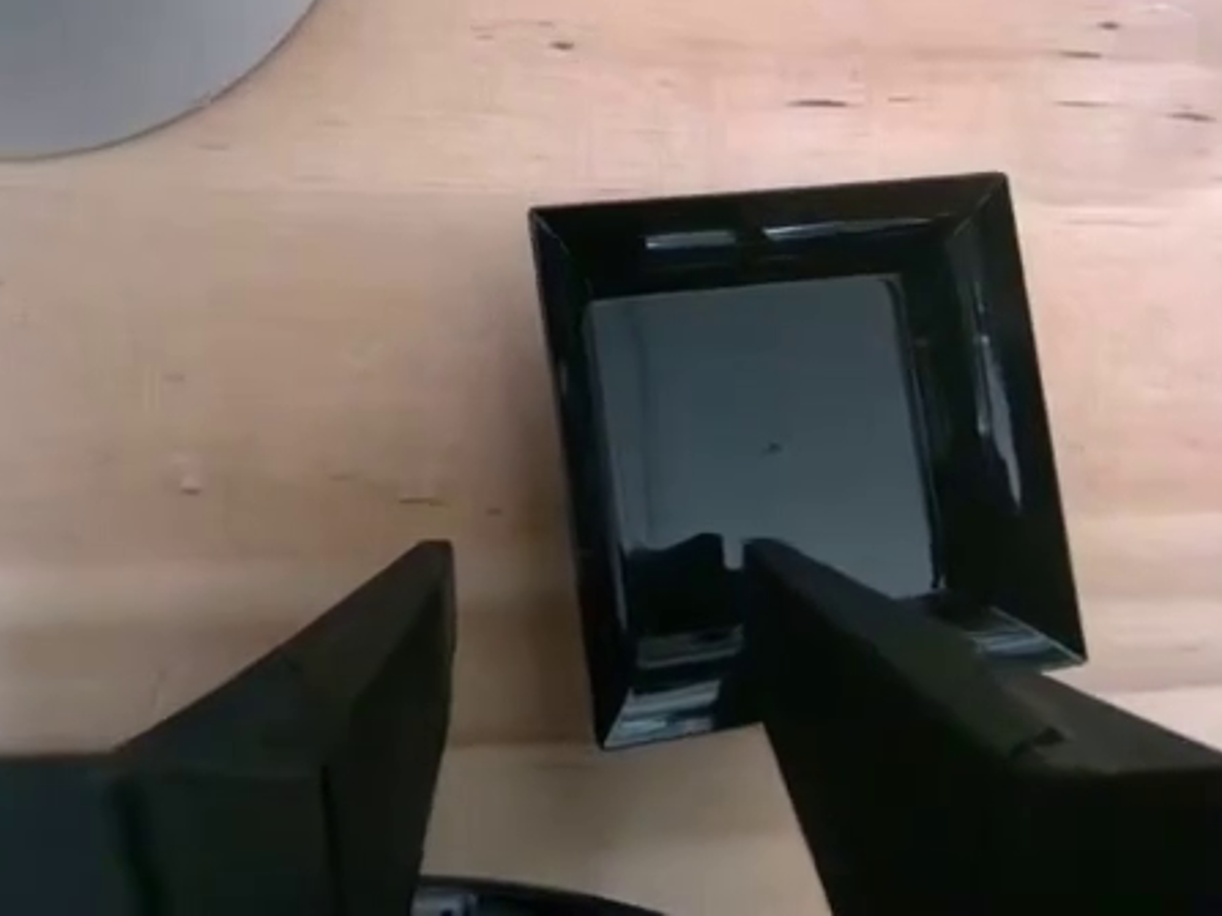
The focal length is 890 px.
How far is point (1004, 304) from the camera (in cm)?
11.0
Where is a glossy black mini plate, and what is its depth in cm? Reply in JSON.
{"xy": [799, 395], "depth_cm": 11.4}
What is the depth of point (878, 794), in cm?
7.4
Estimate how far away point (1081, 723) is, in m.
0.063
